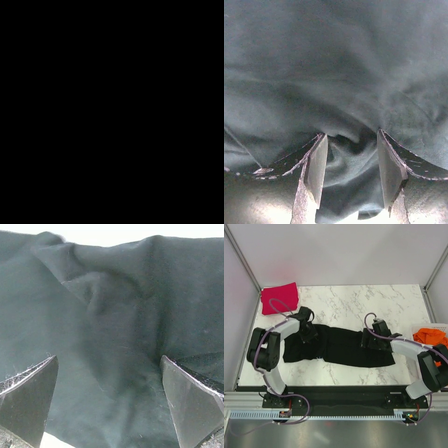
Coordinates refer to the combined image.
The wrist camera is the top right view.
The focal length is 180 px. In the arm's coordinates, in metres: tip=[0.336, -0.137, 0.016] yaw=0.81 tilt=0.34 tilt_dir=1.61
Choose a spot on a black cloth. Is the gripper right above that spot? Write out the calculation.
Black cloth: pixel (351, 153)
Where the gripper would land: (351, 135)
Gap right in the picture ~ -0.004 m
Gap up in the picture ~ -0.006 m
Picture right, in the arm's axes = (cos(yaw), sin(yaw)) = (cos(0.81), sin(0.81)) = (0.689, 0.724)
Picture up, in the arm's axes = (-sin(yaw), cos(yaw)) = (-0.724, 0.689)
Move = gap right * picture right + gap up * picture up = -0.004 * (0.689, 0.724) + (-0.006) * (-0.724, 0.689) = (0.002, -0.007) m
New position = tip + move = (0.336, -0.137) + (0.002, -0.007) = (0.338, -0.144) m
Distance to move = sqrt(0.002**2 + (-0.007)**2) = 0.007 m
Lined up (within 0.02 m)? 0.007 < 0.02, so yes
